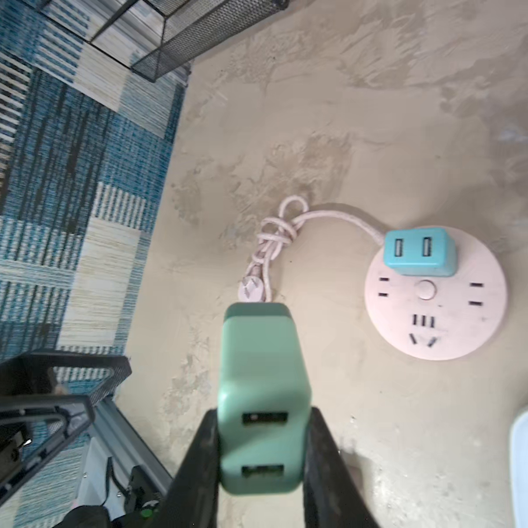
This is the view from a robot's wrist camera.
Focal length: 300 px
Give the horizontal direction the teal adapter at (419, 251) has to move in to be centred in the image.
left
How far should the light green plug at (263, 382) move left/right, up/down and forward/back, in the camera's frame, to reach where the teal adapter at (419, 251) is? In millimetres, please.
107 right, 36 up and 123 forward
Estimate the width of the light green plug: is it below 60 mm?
Yes.
